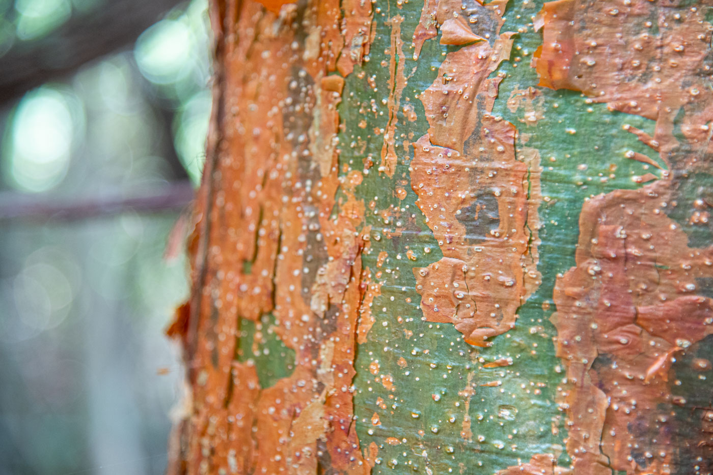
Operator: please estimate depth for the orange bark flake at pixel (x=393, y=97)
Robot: 30.9 centimetres.
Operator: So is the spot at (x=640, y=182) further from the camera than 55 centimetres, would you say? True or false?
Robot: False.
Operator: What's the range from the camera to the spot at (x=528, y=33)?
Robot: 28.5 centimetres.
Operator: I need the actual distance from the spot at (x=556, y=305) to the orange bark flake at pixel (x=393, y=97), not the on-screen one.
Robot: 14.2 centimetres.
